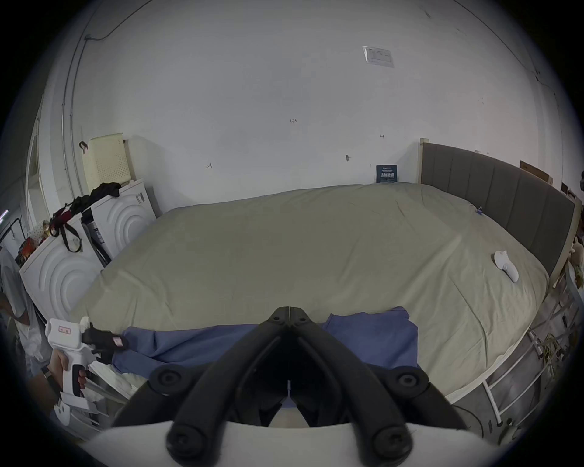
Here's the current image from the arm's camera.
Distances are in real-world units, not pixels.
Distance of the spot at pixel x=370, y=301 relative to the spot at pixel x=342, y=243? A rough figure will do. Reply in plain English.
About 223 millimetres.
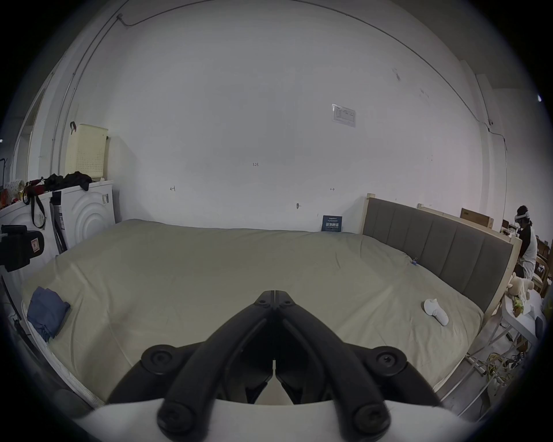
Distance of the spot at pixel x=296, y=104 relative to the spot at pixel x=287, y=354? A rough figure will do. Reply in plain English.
About 1363 millimetres.
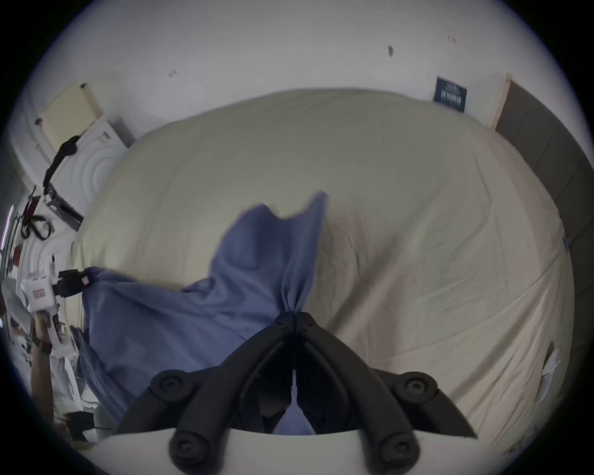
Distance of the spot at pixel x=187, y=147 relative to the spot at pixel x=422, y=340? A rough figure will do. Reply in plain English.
About 646 millimetres.
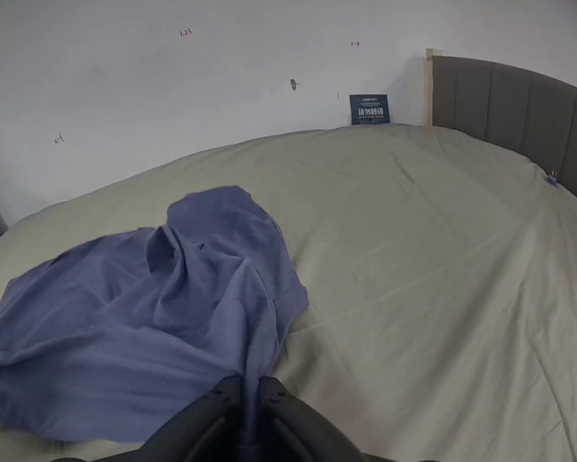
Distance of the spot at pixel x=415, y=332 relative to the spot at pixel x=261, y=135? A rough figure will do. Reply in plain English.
About 893 millimetres.
